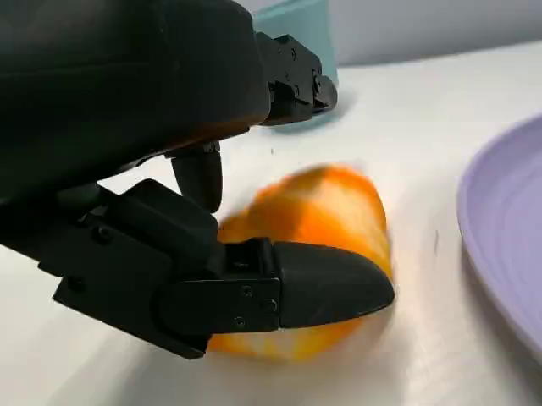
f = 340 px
Compared with the spot at column 493, row 327, the spot at column 132, row 177 is farther from the lens by 204 mm.
The distance between the lens and the plate located at column 508, row 245 is 123 mm.
From the lens, the spot at column 436, row 160 is about 199 mm away.
In camera coordinates, the spot at column 394, row 213 has a depth of 170 mm.
The spot at column 327, row 387 is at a depth of 108 mm.
Checking the spot at column 362, row 33 against the spot at column 179, row 380, the farther from the camera turns out to be the spot at column 362, row 33.
